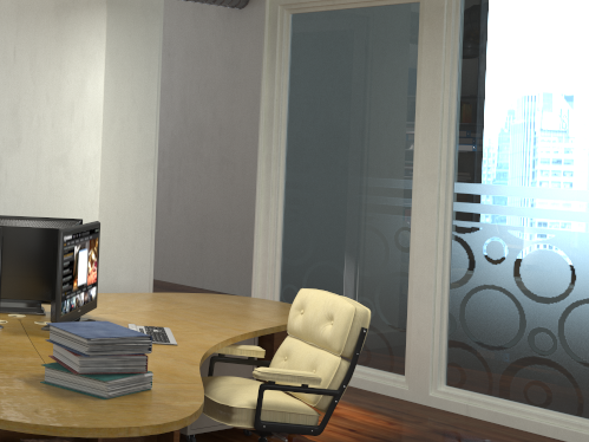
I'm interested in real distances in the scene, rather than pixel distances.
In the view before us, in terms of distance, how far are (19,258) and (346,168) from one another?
10.9 feet

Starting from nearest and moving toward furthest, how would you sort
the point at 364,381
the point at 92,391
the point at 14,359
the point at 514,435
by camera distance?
the point at 92,391
the point at 14,359
the point at 514,435
the point at 364,381

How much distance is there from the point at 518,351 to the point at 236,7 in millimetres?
6477

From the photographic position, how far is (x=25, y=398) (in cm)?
400

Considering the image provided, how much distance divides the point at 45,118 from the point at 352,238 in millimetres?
2517

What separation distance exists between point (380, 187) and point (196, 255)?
17.9 feet

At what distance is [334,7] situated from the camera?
860cm

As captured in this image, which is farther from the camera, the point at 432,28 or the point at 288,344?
the point at 432,28

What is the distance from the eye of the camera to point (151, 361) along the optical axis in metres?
4.97

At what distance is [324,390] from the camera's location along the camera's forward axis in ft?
17.9

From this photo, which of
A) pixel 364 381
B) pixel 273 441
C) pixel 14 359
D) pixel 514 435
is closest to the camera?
pixel 14 359

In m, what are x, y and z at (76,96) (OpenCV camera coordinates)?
(-1.57, -0.92, 7.78)

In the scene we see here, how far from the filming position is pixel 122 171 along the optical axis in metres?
7.79

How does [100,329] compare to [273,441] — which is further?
[273,441]

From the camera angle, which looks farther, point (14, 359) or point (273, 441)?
point (273, 441)

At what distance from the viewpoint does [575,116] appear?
24.7 feet

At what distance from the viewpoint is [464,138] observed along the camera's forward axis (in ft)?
26.2

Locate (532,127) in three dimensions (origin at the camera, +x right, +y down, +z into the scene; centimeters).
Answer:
(150, -64, 769)

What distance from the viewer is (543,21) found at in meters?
7.62

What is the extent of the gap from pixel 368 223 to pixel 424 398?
1310 millimetres

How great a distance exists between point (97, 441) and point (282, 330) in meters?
2.45

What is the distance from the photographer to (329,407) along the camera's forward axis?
5491 mm

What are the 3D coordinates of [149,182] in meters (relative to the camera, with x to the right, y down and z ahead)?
(-1.06, -0.28, 8.01)
